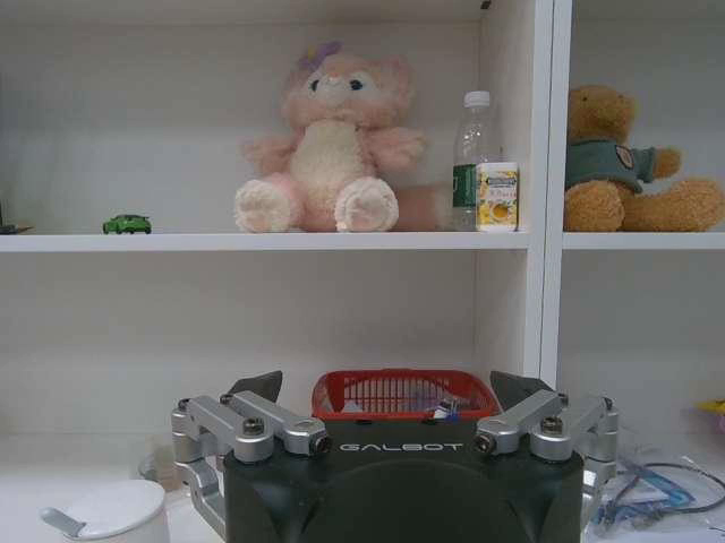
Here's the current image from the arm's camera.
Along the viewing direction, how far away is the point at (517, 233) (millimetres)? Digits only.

484

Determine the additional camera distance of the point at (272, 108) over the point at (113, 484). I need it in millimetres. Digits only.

256

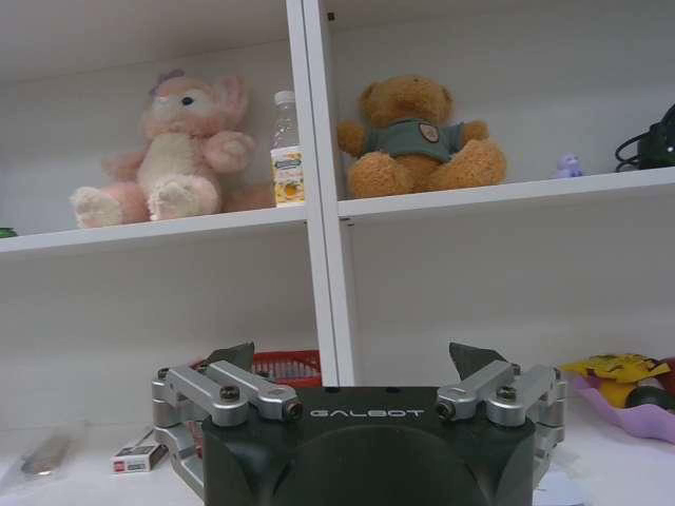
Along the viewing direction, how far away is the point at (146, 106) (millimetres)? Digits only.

692

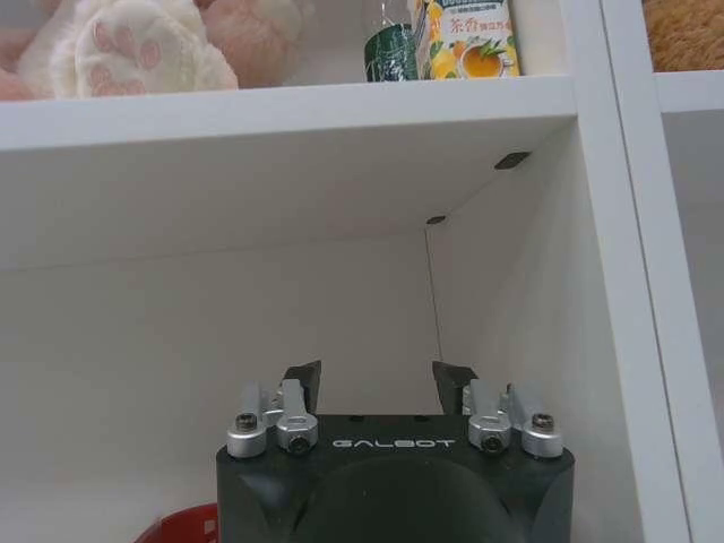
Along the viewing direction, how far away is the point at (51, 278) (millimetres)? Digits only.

372

